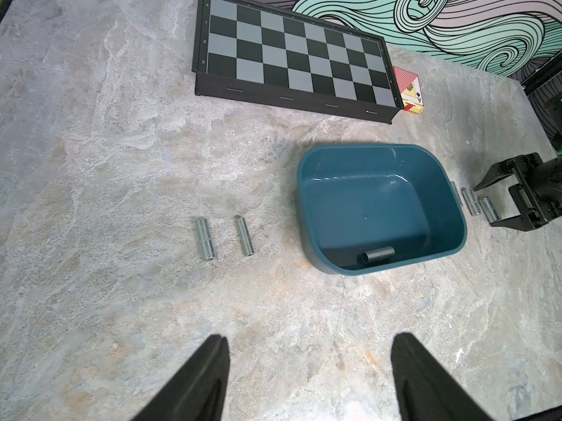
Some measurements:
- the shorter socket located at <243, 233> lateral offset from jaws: 8.4 centimeters to the left
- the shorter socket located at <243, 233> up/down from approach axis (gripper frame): 7.9 centimeters down
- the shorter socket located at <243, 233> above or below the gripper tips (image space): above
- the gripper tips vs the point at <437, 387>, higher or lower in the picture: higher
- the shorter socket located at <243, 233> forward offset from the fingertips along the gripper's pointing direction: 19.4 centimeters
